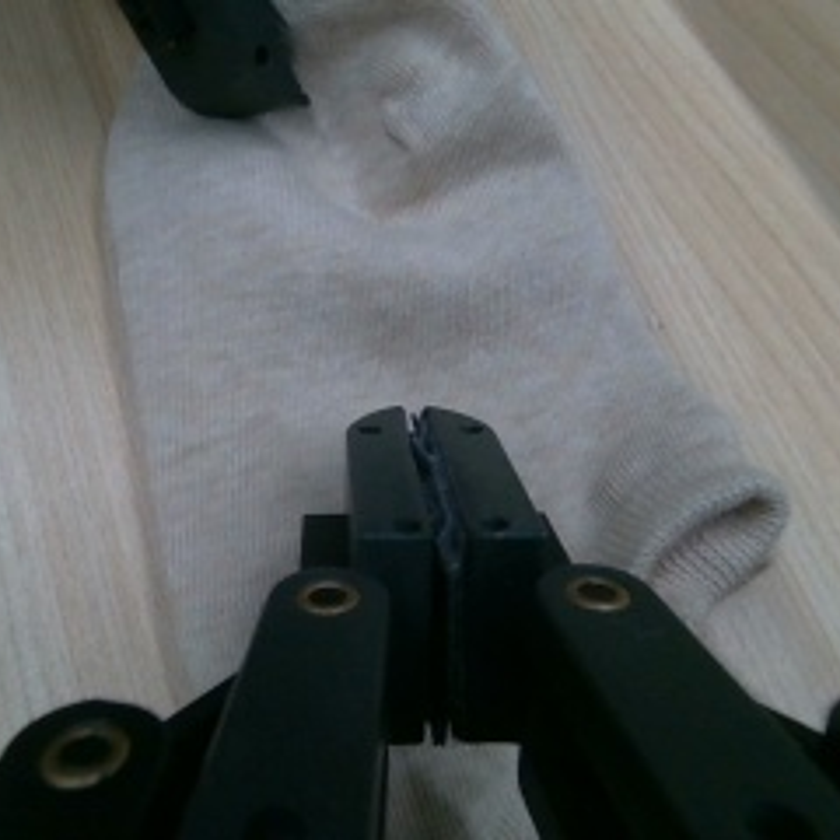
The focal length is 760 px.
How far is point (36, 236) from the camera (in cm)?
12.9
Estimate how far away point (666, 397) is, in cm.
10.7
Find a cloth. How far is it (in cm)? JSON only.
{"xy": [369, 260], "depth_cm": 12.6}
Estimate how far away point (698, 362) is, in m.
0.13
